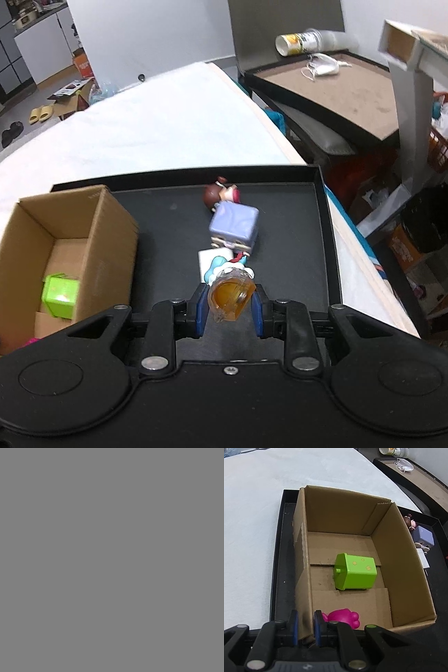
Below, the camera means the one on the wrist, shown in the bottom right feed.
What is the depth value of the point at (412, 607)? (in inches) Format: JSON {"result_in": 8.6}
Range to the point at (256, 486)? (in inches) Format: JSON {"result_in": 14.0}
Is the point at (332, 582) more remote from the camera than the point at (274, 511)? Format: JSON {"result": false}
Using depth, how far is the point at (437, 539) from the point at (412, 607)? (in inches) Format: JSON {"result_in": 12.1}
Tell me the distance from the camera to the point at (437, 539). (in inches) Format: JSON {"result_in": 17.0}
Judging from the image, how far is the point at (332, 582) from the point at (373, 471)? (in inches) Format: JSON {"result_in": 17.8}
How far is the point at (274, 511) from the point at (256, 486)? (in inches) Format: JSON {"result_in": 4.1}
